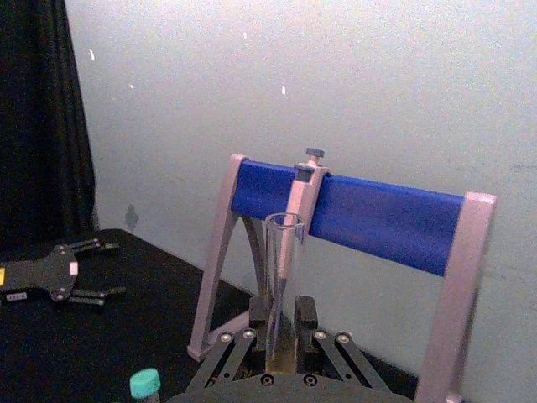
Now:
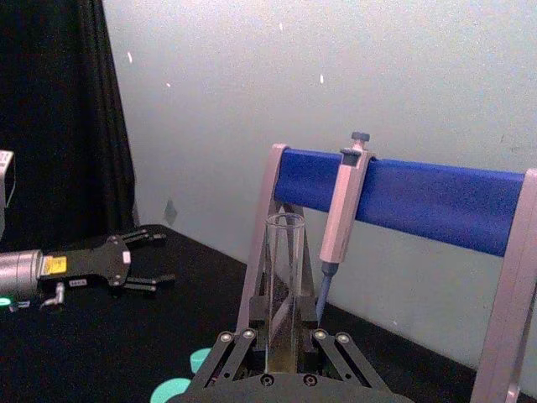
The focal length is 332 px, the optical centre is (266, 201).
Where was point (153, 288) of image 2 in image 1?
[101, 301]
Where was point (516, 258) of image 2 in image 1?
[456, 275]
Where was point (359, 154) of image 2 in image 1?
[313, 171]
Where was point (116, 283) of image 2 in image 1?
[59, 297]
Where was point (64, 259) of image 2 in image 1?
[2, 270]
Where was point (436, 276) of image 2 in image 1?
[389, 289]
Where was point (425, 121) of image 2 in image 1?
[381, 138]
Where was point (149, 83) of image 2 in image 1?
[112, 83]
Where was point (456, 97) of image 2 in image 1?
[409, 117]
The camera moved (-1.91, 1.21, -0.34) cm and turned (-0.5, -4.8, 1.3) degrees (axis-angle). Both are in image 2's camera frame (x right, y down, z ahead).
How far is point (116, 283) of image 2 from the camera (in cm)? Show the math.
In image 1: (59, 297)
Lens distortion: small
Corrected for the turn = (59, 297) rotated by (0.5, 4.8, -1.3) degrees = (98, 294)
Shift in x = 98 - 116 = -18 px
Pixels from centre = 98 - 266 = -168 px
Depth = (focal length * move right - pixels from centre * move ahead) / shift = (332 * (-1.91) - (-168) * (-0.34)) / (-18) = (-634.12 - 57.12) / (-18) = -691.24 / (-18) = 38.4 cm
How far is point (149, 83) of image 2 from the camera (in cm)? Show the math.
In image 1: (112, 83)
Lens distortion: small
Corrected for the turn = (112, 83) rotated by (0.5, 4.8, -1.3) degrees = (142, 87)
Shift in x = 142 - 149 = -7 px, too small to triangulate
Estimated depth: about 83.7 cm
